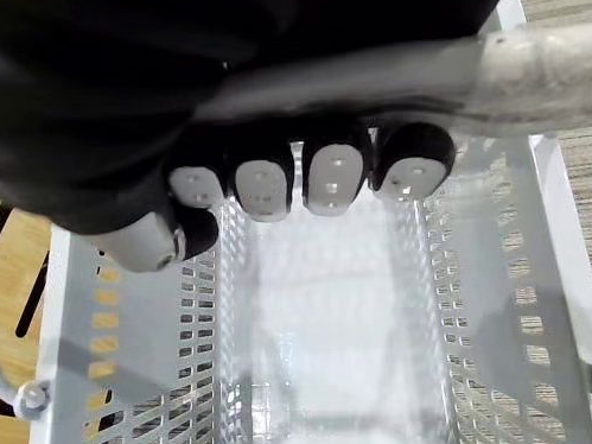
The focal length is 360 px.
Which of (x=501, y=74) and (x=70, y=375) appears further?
(x=70, y=375)

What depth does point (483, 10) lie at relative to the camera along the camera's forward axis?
6.4 centimetres

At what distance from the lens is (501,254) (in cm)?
19.9

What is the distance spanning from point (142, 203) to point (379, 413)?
1.071ft

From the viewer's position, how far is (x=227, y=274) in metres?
0.375

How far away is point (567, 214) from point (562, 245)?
0.013m

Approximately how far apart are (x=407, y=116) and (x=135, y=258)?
0.073 metres

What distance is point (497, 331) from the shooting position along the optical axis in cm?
21.7

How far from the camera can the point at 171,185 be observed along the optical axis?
0.087 metres

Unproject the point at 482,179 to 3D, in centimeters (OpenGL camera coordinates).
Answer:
(10.6, 2.4, -21.9)

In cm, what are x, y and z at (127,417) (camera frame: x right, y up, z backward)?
(-10.5, -12.2, -21.4)

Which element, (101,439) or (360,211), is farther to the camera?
(360,211)

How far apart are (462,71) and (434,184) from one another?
0.029m

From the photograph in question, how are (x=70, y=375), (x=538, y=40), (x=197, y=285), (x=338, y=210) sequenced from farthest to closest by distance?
1. (x=197, y=285)
2. (x=70, y=375)
3. (x=338, y=210)
4. (x=538, y=40)

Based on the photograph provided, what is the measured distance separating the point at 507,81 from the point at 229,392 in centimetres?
35.2

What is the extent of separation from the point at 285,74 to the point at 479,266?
205mm

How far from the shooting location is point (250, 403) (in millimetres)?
342

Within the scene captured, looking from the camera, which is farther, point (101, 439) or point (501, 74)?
point (101, 439)

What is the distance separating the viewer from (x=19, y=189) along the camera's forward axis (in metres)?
0.058

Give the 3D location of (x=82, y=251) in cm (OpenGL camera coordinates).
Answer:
(-12.0, -1.6, -19.0)

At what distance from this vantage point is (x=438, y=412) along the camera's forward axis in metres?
0.321

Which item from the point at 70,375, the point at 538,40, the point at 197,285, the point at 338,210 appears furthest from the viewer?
the point at 197,285

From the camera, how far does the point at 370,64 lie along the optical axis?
2.74 inches
